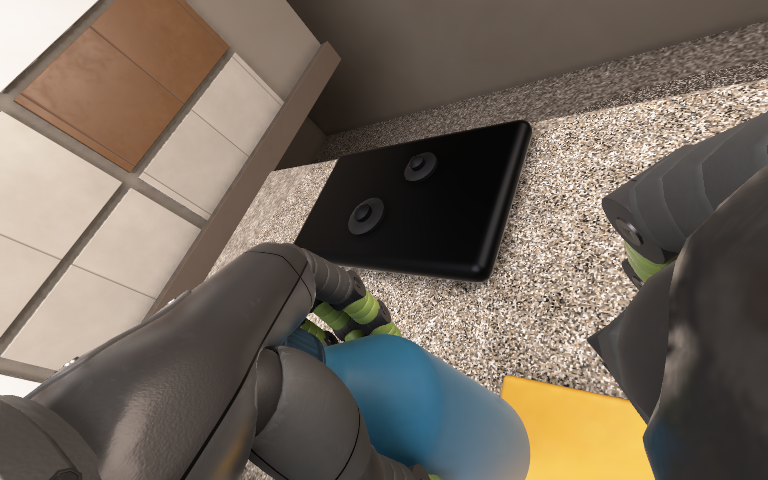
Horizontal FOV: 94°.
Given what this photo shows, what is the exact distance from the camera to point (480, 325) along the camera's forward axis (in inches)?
15.88

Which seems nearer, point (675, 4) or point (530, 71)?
point (675, 4)

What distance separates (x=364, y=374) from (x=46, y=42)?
108.4 centimetres

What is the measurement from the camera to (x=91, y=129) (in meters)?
0.841

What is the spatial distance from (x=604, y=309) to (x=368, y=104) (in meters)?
2.243

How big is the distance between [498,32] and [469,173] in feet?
4.781

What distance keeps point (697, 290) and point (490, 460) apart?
0.663ft

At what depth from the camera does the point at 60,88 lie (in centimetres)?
80.0

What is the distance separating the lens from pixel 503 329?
386 millimetres

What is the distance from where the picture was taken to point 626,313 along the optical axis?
0.026 m

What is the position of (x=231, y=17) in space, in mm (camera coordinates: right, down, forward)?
(-463, -676, 1087)

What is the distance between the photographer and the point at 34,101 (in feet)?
2.525

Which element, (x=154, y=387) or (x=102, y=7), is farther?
(x=102, y=7)

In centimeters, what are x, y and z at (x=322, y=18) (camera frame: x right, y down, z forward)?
(-32.6, -117.3, 189.6)

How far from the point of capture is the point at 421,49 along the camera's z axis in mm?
1836

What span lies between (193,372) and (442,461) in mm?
120

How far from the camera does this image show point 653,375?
0.071 ft

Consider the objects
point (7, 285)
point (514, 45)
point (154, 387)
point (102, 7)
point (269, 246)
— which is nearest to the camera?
point (154, 387)

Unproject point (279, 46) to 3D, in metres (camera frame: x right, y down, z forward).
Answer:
(-0.353, -0.654, 1.209)

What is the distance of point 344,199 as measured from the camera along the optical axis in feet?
2.108

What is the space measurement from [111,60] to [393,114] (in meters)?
1.686

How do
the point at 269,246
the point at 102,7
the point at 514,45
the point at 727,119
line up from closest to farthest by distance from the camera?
1. the point at 269,246
2. the point at 727,119
3. the point at 102,7
4. the point at 514,45
